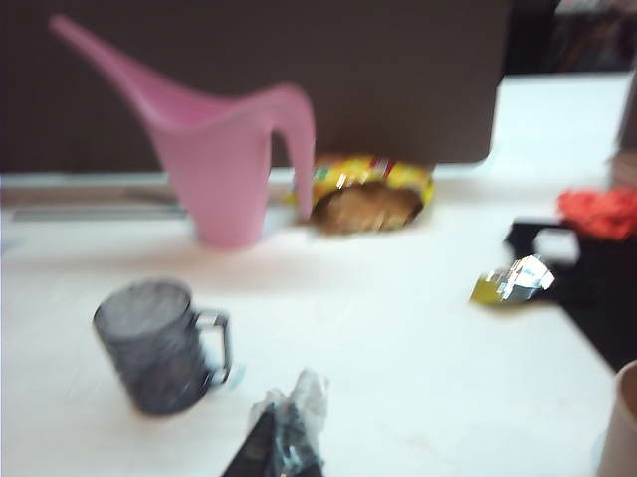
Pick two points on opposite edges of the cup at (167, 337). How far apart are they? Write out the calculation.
True span ≈ 11.6 cm
Endpoints: (140, 282), (199, 398)
Span in pixels = sqrt((199 - 140)^2 + (398 - 282)^2) = 130 px
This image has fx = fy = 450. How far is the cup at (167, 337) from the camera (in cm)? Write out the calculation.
Depth = focal length * true span / span in pixels = 450 * 11.6 / 130 = 40.2 cm
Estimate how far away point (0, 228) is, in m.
0.720
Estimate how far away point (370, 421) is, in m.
0.378
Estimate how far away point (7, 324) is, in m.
0.515
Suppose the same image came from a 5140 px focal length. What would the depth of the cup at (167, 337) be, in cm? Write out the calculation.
Depth = focal length * true span / span in pixels = 5140 * 11.6 / 130 = 458.6 cm
